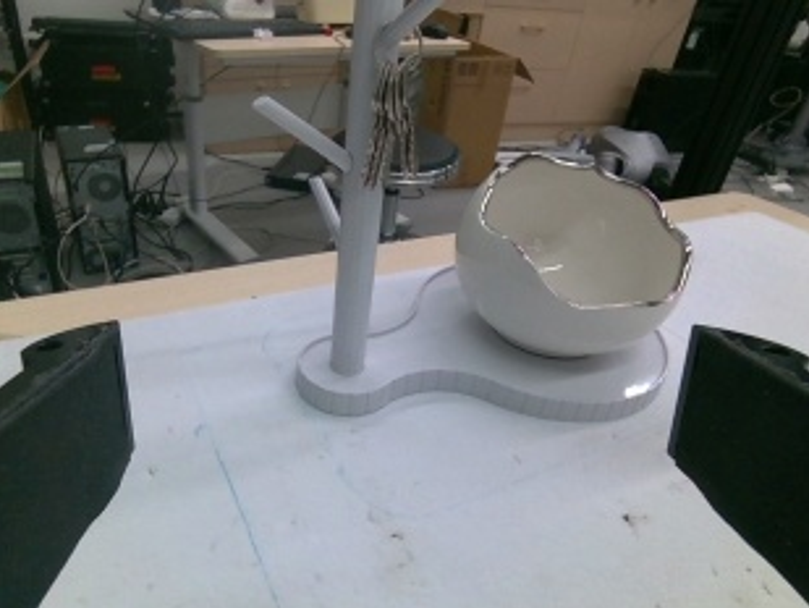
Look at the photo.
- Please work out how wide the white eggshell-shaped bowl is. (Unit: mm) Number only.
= 125
